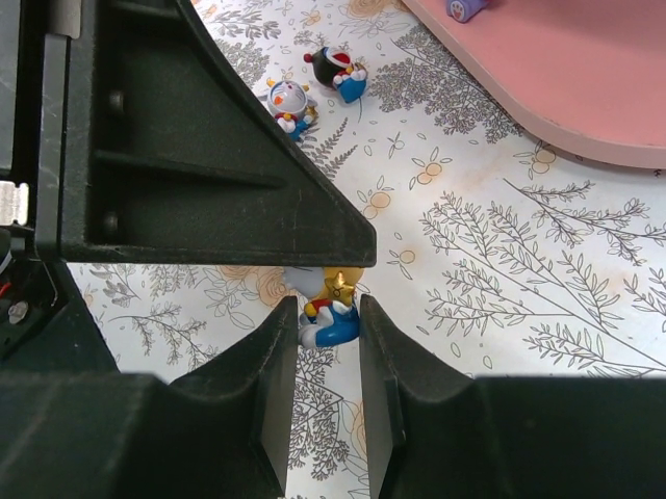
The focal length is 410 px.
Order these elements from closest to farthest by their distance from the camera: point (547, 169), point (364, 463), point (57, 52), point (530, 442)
point (530, 442) < point (57, 52) < point (364, 463) < point (547, 169)

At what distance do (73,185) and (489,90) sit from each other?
0.732ft

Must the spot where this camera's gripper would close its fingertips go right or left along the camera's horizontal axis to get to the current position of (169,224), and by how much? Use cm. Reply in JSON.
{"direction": "left", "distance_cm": 4.1}

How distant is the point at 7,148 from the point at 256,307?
175 mm

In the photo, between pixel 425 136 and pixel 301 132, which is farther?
pixel 301 132

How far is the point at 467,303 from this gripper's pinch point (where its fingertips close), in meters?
0.089

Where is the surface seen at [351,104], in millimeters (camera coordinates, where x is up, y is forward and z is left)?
(108, 295, -13)

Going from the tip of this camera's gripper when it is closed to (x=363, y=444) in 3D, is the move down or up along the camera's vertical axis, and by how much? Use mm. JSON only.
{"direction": "down", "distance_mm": 73}

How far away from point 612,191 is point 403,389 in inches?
7.59

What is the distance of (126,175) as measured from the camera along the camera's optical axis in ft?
0.327

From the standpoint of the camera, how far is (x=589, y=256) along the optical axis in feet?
0.635

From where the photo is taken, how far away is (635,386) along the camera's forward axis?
0.110ft

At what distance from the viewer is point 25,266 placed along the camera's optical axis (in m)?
0.356

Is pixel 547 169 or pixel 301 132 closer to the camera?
pixel 547 169

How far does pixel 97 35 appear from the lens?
8.9 cm

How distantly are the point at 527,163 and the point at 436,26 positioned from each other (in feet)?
0.366

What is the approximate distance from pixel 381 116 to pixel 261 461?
24.8 centimetres

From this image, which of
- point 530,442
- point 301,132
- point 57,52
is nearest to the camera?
point 530,442

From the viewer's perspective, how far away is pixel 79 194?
0.285ft

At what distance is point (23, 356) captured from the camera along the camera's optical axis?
1.044 ft

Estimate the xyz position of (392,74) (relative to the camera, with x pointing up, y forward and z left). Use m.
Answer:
(0.129, 0.292, -0.043)

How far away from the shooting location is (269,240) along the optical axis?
0.376 ft

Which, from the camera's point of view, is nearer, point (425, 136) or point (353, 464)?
point (353, 464)

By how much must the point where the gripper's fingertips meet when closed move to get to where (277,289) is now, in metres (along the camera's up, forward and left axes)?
(-0.003, 0.102, 0.033)

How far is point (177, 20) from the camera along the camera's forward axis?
10.0 cm

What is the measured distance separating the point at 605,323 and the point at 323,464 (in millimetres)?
146

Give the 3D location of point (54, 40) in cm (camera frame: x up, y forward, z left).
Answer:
(4.5, 8.6, 5.9)
